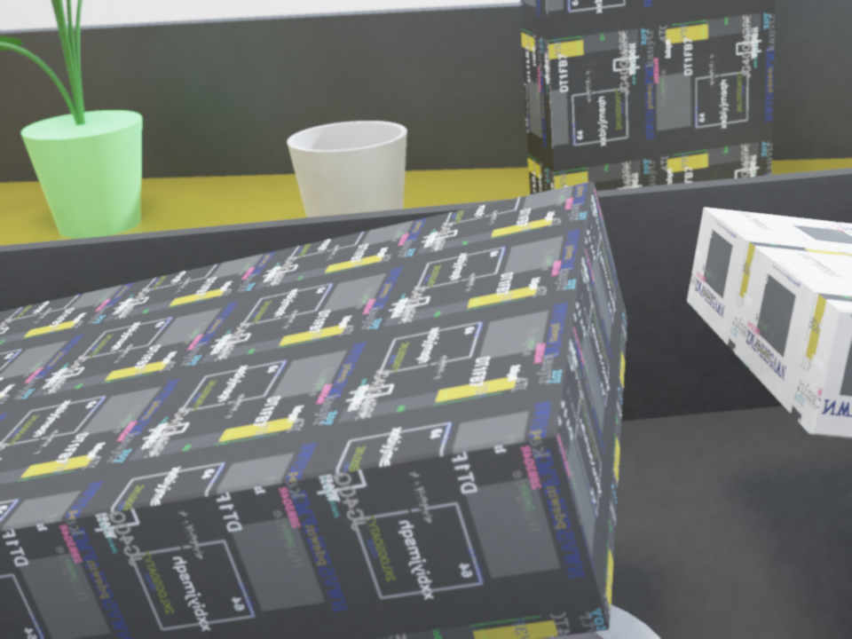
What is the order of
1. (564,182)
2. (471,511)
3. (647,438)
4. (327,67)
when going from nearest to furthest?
1. (471,511)
2. (647,438)
3. (564,182)
4. (327,67)

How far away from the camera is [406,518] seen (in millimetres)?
317

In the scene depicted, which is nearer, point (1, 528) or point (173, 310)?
point (1, 528)

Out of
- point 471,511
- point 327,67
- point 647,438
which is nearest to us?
point 471,511

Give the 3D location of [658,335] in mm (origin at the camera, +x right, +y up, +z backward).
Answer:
(113, -8, -632)

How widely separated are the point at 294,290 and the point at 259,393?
0.277 ft

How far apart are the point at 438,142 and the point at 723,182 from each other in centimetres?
53.0

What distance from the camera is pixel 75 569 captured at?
34.0cm

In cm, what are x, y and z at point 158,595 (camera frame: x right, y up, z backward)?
(-7.0, -7.2, -33.9)

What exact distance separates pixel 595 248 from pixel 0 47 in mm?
716

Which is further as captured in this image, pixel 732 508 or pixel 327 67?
pixel 327 67

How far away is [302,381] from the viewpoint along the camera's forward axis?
1.225 ft

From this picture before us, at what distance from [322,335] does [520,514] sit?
11.5 cm

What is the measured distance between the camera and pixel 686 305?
627 millimetres

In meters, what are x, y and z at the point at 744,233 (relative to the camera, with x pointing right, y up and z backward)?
(0.120, 0.032, -0.491)

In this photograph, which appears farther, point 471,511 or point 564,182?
point 564,182

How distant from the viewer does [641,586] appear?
0.51 m

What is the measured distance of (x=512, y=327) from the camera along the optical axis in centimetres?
36.6

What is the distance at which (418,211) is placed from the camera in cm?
60.5

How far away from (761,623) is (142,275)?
315 mm

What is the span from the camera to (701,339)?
0.63 meters

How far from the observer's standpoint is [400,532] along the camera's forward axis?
319 millimetres
